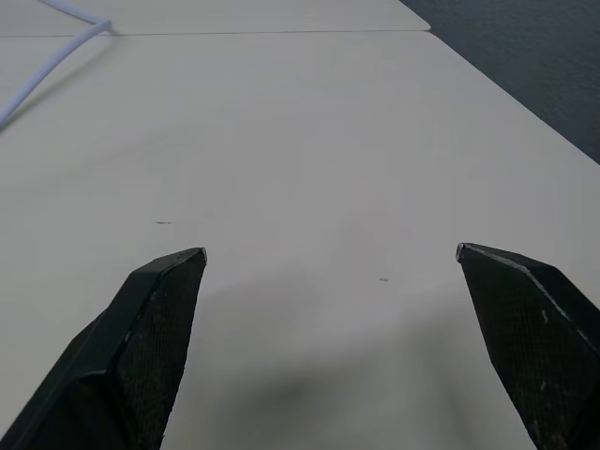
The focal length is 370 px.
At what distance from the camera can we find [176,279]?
0.264ft

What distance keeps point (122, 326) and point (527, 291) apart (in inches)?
2.96

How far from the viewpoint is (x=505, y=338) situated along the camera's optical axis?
0.255 ft

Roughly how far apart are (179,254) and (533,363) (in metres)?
0.081

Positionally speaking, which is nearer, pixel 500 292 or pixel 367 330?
pixel 500 292

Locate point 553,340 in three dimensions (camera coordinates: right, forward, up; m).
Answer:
(0.045, 0.064, -0.020)

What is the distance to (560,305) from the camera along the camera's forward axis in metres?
0.065

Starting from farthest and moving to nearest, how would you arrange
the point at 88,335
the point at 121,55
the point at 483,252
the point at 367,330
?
the point at 121,55
the point at 367,330
the point at 483,252
the point at 88,335

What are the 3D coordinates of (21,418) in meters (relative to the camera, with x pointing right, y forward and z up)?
(-0.039, 0.052, -0.028)

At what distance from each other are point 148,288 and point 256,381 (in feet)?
0.189

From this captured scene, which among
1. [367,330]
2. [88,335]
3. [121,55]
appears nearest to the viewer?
[88,335]

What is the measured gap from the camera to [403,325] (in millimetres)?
133

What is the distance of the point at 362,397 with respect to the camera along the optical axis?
11.6cm

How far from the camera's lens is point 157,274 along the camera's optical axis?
0.074 meters

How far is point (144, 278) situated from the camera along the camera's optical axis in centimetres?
7.3

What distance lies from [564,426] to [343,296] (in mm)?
82

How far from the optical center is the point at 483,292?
89 millimetres

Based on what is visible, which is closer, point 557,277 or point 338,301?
point 557,277

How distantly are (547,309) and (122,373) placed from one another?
74mm

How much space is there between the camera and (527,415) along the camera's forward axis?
7.2 centimetres

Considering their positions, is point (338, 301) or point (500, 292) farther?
point (338, 301)

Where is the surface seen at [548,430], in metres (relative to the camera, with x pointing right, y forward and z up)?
(0.046, 0.066, -0.037)
